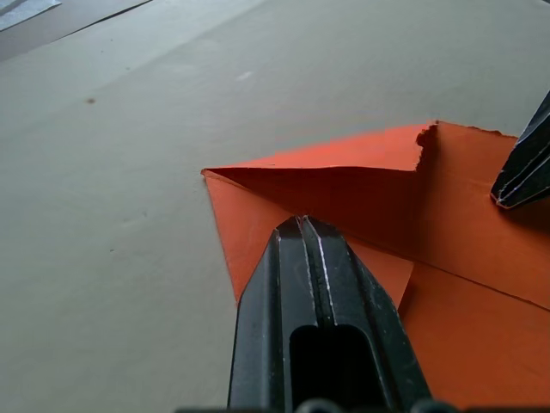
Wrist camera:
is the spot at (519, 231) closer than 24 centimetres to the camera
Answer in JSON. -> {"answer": true}
